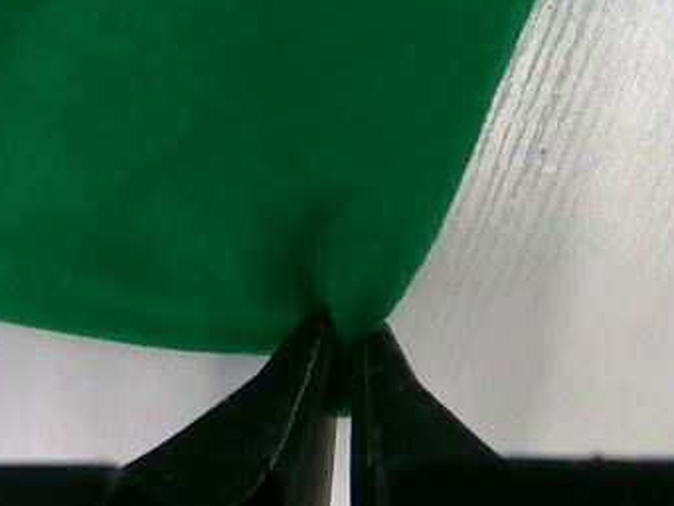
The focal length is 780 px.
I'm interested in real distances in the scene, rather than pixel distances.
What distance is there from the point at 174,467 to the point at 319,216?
0.070m

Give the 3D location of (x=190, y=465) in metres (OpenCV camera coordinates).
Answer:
(-0.015, 0.022, 0.079)

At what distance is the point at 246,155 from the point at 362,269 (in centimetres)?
3.1

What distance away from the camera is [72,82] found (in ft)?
0.435

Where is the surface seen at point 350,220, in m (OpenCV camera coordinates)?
(0.003, -0.006, 0.142)

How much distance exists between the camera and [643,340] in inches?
6.42

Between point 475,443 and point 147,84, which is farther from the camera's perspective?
point 147,84

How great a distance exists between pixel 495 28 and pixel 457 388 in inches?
2.98

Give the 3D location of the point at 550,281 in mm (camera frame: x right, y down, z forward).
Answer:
(44, 6, 156)

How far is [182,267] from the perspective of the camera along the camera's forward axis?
144mm

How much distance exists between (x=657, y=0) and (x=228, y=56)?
0.077 m

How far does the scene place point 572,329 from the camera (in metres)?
0.161

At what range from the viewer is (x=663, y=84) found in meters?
0.141

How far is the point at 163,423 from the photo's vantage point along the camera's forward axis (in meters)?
0.165

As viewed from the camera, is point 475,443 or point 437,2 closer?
point 475,443

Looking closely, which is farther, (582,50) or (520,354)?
(520,354)

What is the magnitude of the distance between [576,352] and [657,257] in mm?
26

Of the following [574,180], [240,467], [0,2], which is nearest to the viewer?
[240,467]

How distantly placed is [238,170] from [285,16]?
2.8 centimetres

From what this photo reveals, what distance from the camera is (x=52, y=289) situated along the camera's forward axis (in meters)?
0.147

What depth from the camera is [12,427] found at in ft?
0.538

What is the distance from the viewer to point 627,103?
0.142 metres

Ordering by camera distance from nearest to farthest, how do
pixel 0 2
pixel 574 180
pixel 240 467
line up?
pixel 240 467, pixel 0 2, pixel 574 180
